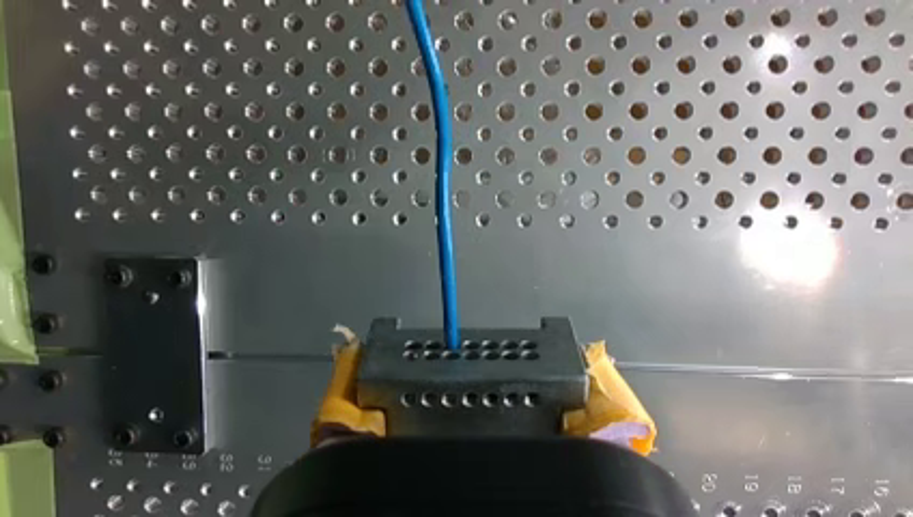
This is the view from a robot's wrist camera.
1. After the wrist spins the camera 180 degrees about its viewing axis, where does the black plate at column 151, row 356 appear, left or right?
right
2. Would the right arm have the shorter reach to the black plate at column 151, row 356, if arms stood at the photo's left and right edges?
no
